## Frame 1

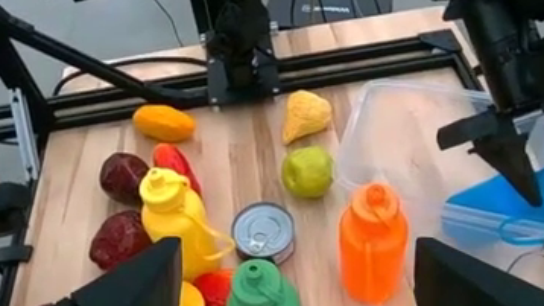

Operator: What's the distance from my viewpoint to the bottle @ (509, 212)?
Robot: about 51.7 centimetres
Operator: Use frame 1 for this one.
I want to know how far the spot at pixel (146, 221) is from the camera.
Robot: about 56.0 centimetres
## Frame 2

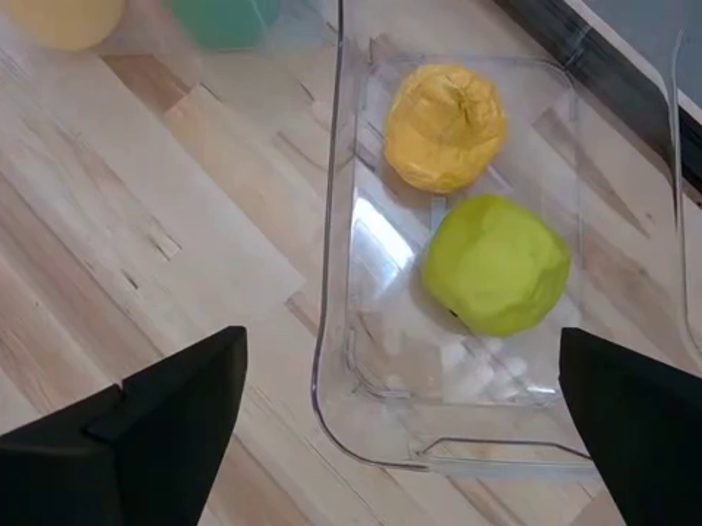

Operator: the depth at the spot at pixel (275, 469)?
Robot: about 28.5 centimetres
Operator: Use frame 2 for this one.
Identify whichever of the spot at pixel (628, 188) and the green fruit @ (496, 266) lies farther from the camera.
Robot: the spot at pixel (628, 188)
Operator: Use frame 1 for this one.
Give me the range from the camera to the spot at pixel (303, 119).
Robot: about 76.5 centimetres
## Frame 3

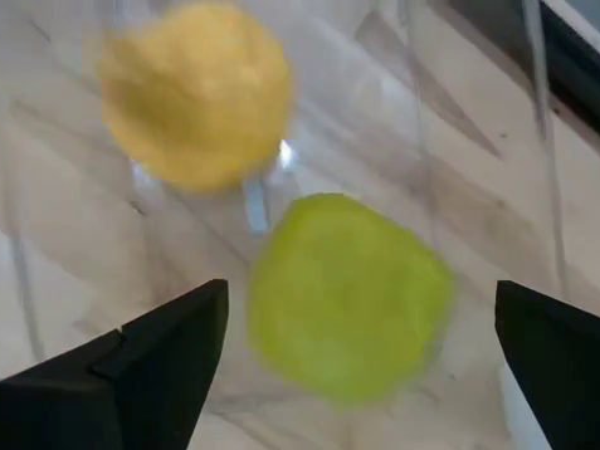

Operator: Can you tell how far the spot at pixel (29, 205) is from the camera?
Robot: about 20.1 centimetres
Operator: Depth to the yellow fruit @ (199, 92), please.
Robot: about 15.1 centimetres
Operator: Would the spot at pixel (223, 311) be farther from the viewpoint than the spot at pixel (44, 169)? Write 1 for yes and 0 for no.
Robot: 0
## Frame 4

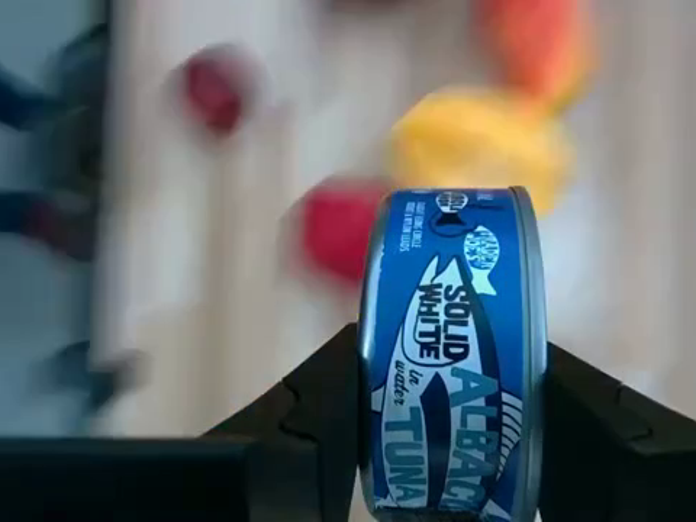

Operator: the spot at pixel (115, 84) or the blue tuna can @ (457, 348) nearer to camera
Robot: the blue tuna can @ (457, 348)
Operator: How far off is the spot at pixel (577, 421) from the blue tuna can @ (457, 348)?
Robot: about 2.2 centimetres
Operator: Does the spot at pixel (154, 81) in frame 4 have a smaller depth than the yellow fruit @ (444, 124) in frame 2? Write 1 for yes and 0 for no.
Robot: 0
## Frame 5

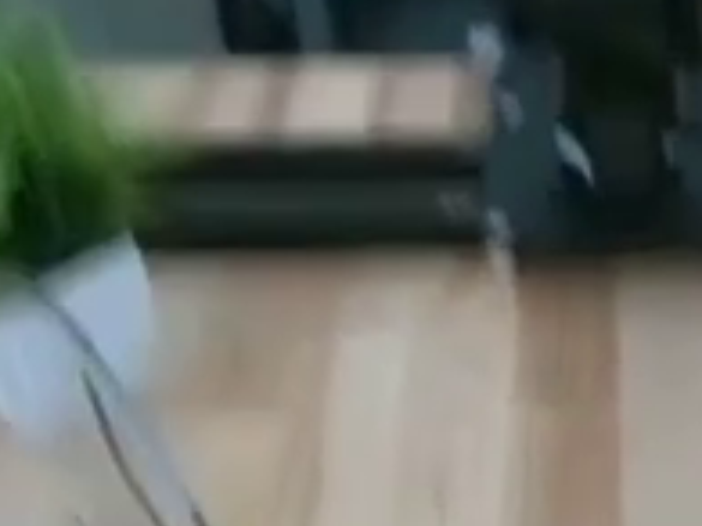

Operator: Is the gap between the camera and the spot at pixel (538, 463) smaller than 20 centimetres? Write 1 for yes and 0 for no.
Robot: 0
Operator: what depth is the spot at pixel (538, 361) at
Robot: about 47.3 centimetres
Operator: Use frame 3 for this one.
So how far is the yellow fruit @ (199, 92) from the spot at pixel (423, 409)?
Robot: about 19.6 centimetres
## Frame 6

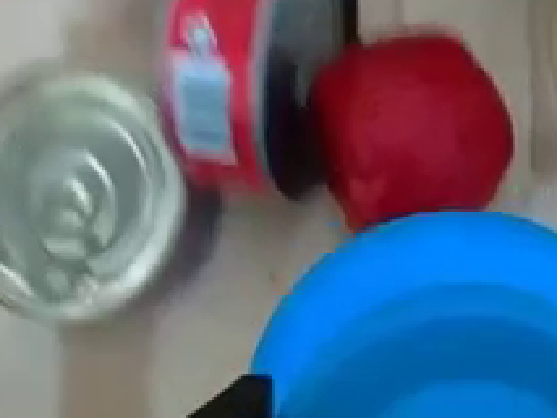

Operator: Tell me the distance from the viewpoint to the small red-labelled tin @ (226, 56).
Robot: about 23.3 centimetres
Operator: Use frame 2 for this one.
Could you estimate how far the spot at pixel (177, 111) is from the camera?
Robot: about 31.8 centimetres
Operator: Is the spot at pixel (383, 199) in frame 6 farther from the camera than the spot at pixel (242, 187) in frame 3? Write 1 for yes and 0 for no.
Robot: 1
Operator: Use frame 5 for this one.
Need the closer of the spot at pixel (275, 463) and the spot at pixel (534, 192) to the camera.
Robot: the spot at pixel (275, 463)
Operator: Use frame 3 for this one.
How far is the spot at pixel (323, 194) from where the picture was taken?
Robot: about 21.1 centimetres
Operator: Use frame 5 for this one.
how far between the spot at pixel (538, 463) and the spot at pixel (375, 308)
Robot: about 12.0 centimetres
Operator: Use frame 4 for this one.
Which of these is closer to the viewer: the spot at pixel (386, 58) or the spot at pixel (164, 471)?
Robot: the spot at pixel (164, 471)
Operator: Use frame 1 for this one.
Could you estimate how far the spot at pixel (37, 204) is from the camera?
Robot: about 76.2 centimetres
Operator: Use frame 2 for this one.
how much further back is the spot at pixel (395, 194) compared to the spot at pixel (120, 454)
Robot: about 24.8 centimetres
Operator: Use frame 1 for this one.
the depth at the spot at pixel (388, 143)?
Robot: about 77.7 centimetres
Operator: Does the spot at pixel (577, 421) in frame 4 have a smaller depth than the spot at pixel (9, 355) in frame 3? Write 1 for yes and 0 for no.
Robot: 1
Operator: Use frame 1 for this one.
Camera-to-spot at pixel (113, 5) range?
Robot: about 264.3 centimetres
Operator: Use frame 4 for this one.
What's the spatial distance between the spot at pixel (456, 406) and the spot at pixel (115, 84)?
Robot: about 33.2 centimetres
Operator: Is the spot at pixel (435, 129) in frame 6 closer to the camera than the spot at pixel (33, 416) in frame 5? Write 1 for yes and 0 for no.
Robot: 1
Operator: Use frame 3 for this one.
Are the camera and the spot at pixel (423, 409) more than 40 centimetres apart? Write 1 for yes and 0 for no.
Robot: 0
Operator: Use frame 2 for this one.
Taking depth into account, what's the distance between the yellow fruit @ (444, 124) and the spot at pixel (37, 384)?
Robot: about 28.8 centimetres
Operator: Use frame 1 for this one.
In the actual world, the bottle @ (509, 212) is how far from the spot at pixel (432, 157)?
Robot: about 24.0 centimetres
